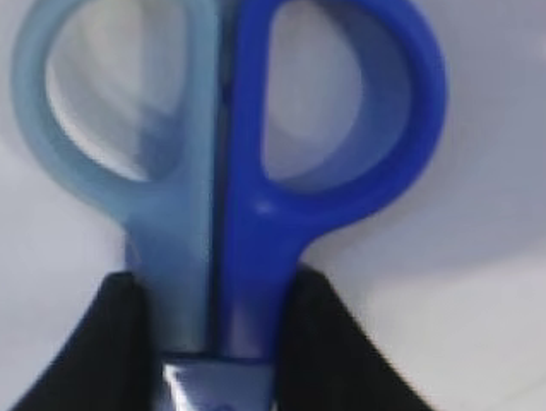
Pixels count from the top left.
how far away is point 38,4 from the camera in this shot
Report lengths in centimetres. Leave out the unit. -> 10.0
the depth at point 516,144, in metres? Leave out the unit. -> 0.106
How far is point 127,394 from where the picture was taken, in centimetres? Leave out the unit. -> 9.0
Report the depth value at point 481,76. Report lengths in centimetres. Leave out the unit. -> 10.2
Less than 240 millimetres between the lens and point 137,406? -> yep
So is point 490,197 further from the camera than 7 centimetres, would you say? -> yep
